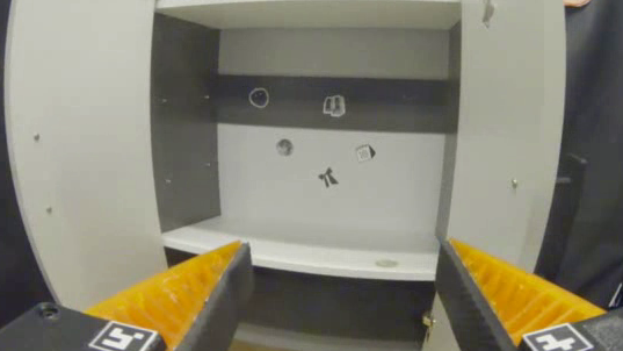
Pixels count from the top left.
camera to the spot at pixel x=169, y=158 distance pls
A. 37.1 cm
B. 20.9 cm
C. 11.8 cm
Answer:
A. 37.1 cm
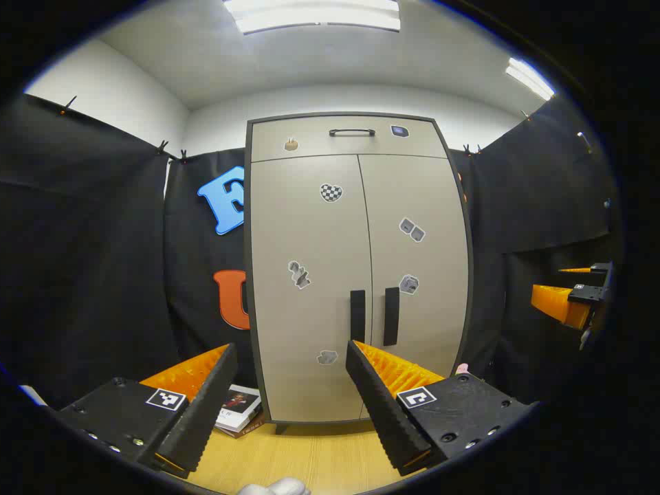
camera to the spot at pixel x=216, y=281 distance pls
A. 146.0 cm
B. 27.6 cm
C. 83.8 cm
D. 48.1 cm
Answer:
C. 83.8 cm
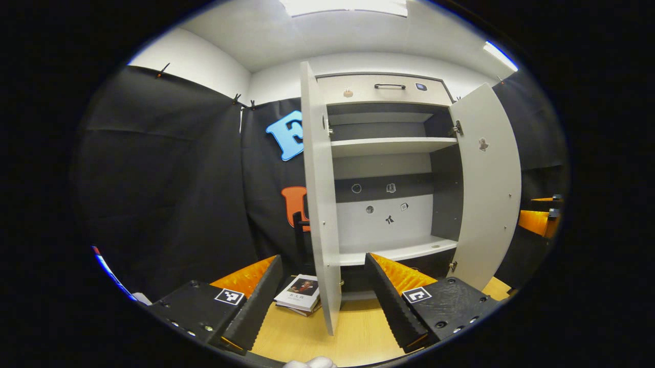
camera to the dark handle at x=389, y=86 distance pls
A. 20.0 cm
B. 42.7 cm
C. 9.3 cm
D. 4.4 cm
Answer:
B. 42.7 cm
